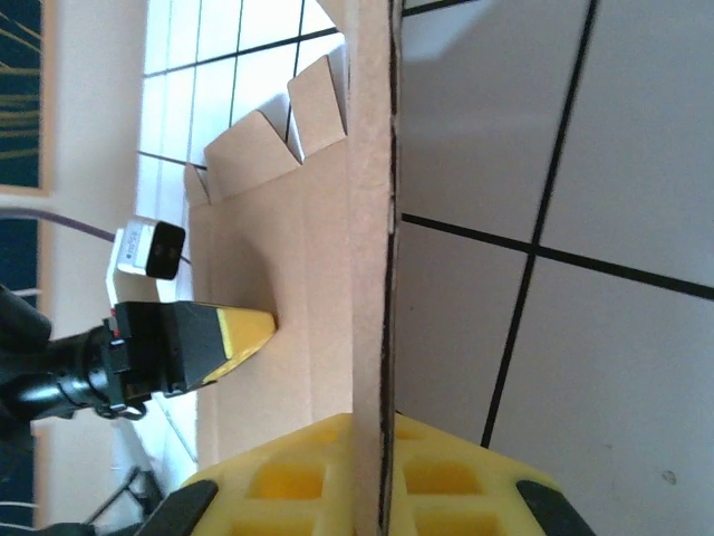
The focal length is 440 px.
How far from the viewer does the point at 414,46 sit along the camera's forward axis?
8.52 inches

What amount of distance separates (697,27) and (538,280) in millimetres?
91

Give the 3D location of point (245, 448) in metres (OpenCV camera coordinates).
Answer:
(-0.091, 0.144, 0.360)

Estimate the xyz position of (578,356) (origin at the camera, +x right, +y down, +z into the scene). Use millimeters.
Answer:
(80, 30, 158)

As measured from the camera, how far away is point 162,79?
533 millimetres

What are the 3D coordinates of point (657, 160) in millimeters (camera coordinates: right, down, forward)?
(95, -36, 138)

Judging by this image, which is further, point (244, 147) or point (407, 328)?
point (244, 147)

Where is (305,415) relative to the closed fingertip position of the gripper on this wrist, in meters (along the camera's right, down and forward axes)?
(-0.037, 0.061, 0.202)

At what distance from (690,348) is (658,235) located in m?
0.036

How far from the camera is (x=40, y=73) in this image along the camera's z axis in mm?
575

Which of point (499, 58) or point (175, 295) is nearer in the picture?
point (499, 58)

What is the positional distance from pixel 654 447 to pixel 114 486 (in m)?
0.880

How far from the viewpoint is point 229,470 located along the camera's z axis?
0.067 metres

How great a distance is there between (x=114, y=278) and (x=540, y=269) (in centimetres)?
27.7

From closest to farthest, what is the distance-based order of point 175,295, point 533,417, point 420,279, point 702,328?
point 702,328, point 533,417, point 420,279, point 175,295

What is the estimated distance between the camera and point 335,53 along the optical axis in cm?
26.7

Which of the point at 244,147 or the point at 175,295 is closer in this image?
the point at 244,147

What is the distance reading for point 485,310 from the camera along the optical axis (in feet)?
0.617

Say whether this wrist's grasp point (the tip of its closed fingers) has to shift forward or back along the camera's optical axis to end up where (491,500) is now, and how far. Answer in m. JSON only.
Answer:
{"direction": "back", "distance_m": 0.035}

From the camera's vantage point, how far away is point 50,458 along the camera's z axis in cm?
71.5

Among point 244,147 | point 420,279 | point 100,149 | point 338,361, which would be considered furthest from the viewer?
point 100,149

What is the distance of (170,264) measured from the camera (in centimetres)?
33.4

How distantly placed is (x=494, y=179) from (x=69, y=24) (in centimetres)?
65.7

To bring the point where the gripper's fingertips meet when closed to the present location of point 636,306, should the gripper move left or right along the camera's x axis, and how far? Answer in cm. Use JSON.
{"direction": "right", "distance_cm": 9.0}

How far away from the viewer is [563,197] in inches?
6.36

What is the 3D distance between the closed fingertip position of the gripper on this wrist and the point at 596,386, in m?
0.102

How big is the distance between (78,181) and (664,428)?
0.719 m
